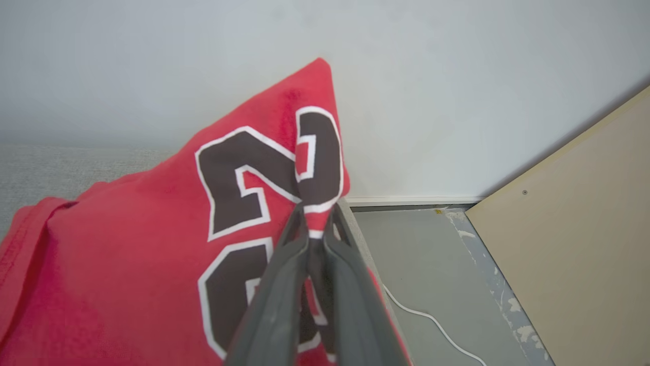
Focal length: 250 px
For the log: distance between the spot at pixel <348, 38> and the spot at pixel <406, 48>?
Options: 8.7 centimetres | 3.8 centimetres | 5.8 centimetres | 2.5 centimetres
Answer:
8.7 centimetres
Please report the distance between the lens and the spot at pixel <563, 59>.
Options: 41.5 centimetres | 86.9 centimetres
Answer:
41.5 centimetres
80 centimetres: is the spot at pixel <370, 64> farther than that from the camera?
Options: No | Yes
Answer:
No
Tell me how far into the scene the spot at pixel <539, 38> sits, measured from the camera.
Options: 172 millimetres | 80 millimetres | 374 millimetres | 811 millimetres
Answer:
374 millimetres
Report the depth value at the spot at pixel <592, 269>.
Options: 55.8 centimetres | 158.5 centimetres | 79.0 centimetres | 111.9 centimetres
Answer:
55.8 centimetres
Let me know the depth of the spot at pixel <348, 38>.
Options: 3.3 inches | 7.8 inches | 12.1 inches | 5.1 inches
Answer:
12.1 inches
